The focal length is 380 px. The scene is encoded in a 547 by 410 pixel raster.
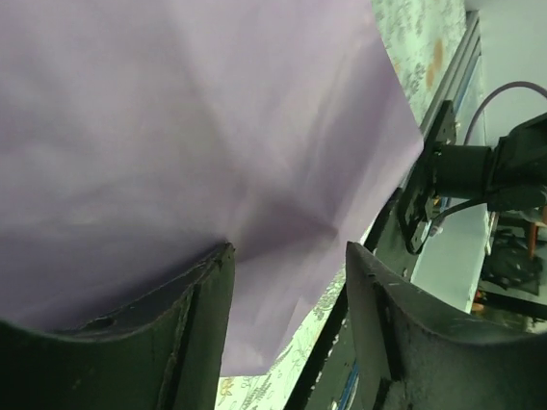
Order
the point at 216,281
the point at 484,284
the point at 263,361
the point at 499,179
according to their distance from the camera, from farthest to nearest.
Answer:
the point at 484,284, the point at 499,179, the point at 263,361, the point at 216,281

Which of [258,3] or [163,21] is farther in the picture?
[258,3]

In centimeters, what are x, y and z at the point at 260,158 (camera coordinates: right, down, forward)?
(-0.6, -2.3, 18.4)

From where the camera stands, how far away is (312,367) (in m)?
0.290

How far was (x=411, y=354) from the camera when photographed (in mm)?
64

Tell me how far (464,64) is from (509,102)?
0.182 m

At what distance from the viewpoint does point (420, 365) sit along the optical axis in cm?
6.0

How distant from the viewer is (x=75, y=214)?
0.130m

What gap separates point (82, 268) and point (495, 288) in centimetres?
454.0

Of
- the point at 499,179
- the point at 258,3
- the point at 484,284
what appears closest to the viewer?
the point at 258,3

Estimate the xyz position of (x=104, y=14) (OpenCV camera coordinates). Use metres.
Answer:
(-0.056, -0.064, 0.128)

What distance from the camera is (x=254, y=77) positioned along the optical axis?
17.4 centimetres

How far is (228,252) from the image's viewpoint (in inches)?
5.58

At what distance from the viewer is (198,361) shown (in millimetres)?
93

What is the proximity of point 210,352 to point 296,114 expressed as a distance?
0.436 ft

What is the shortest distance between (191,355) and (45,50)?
0.102m

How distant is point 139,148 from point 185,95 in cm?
2.8

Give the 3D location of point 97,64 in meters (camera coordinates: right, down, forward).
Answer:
(-0.059, -0.047, 0.129)

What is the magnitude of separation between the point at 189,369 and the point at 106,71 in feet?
0.333

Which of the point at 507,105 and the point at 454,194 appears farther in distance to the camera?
the point at 507,105

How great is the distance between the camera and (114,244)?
0.464 ft

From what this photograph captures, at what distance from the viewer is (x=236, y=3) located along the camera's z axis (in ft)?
0.526

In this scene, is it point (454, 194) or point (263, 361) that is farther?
point (454, 194)
